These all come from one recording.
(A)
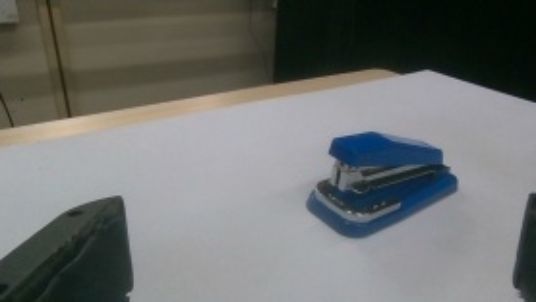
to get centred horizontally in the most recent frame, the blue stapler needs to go left.
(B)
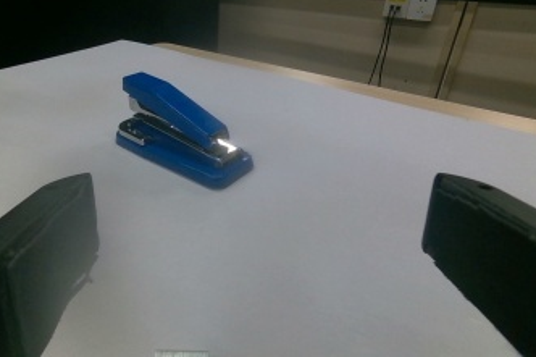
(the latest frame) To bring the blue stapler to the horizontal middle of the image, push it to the right.
